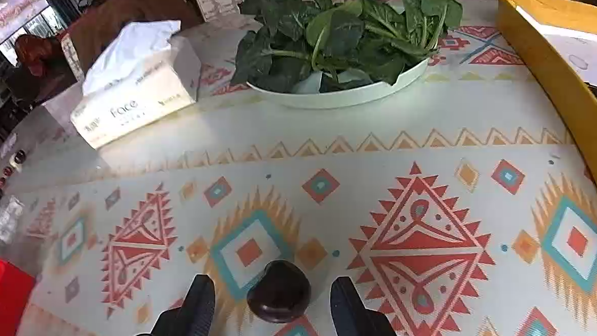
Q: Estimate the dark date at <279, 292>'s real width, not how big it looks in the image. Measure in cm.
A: 2.5 cm
